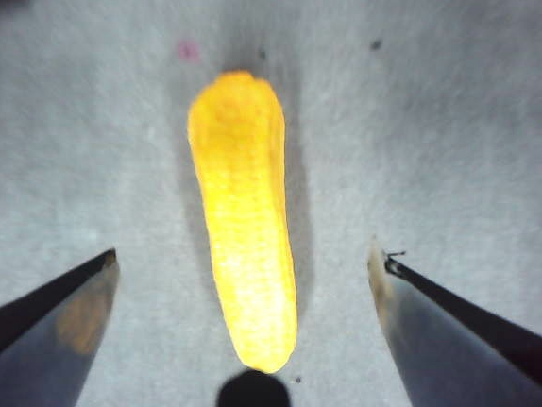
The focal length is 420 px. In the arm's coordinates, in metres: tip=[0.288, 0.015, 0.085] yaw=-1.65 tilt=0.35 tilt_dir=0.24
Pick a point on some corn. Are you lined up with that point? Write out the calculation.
Corn: at (242, 247)
Going straight down, the gripper lands at: (257, 238)
Offset right in the picture ≈ -0.007 m
Offset up in the picture ≈ -0.004 m
Picture right, in the arm's axes = (cos(yaw), sin(yaw)) = (cos(-1.65), sin(-1.65)) = (-0.079, -0.997)
Picture up, in the arm's axes = (-sin(yaw), cos(yaw)) = (0.997, -0.079)
Move = offset right * picture right + offset up * picture up = -0.007 * (-0.079, -0.997) + (-0.004) * (0.997, -0.079) = (-0.003, 0.007) m
New position = tip + move = (0.288, 0.015) + (-0.003, 0.007) = (0.285, 0.022) m
Distance to move = sqrt((-0.003)^2 + 0.007^2) = 0.008 m
Lined up (within 0.02 m)? 0.008 < 0.02, so yes
